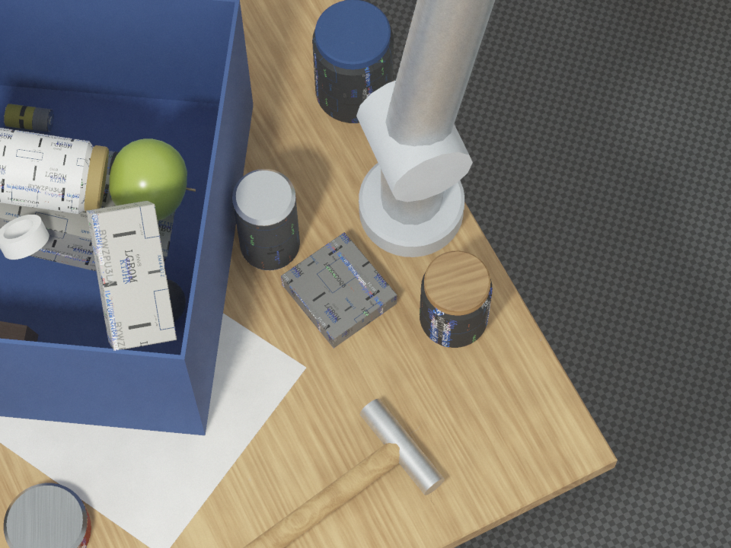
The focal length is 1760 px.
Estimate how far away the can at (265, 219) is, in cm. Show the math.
Real size: about 6.5 cm
Edge pixels: (236, 224), (297, 214)
Size in the image = sqrt((297 - 236)^2 + (224 - 214)^2) = 62 px
Depth = focal length * real size / size in the image = 1760 * 6.5 / 62 = 184.5 cm
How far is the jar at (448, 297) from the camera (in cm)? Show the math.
Real size: about 7.2 cm
Edge pixels: (420, 294), (490, 303)
Size in the image = sqrt((490 - 420)^2 + (303 - 294)^2) = 71 px
Depth = focal length * real size / size in the image = 1760 * 7.2 / 71 = 178.5 cm
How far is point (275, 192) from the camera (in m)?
1.83
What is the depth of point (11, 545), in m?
1.77
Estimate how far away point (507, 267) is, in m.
2.64
